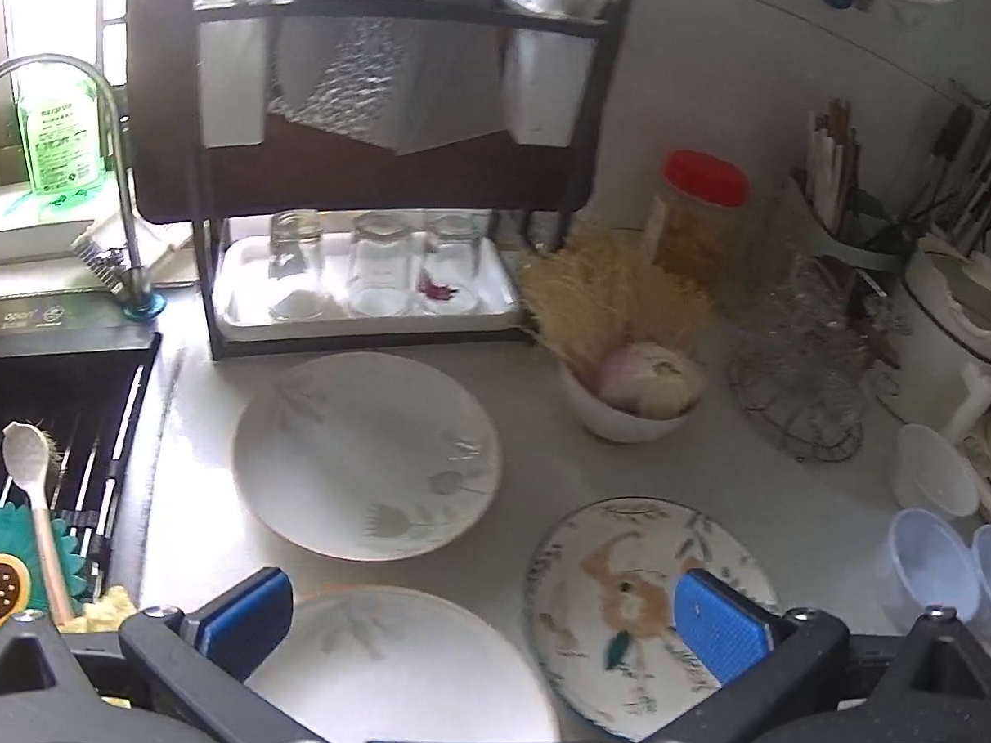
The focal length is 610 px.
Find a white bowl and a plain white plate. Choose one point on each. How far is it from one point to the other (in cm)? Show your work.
White bowl: at (952, 485), depth ≈ 51.6 cm
Plain white plate: at (365, 456), depth ≈ 44.2 cm
Difference in the image plane ≈ 59.1 cm
Depth difference = 51.6 - 44.2 = 7.4 cm
Straight-line distance = √(difference in the image plane² + depth difference²) = √(59.1² + 7.4²) = 59.6 cm
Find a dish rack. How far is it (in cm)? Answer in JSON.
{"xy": [84, 397], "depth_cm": 48.5}
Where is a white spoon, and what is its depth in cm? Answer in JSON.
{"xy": [25, 453], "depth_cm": 43.2}
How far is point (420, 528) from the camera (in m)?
0.403
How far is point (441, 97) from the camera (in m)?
0.385
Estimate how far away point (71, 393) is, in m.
0.480
